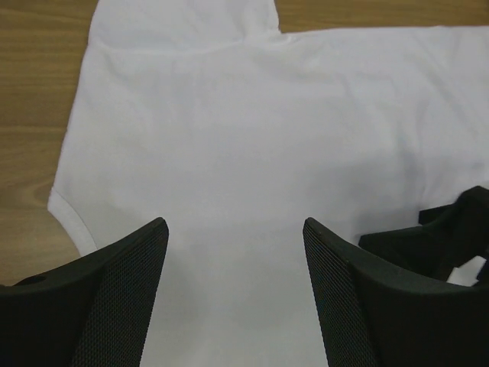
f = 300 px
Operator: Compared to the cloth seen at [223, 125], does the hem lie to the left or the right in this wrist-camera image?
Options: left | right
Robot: left
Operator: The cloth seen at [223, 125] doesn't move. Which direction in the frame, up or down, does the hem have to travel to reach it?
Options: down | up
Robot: up
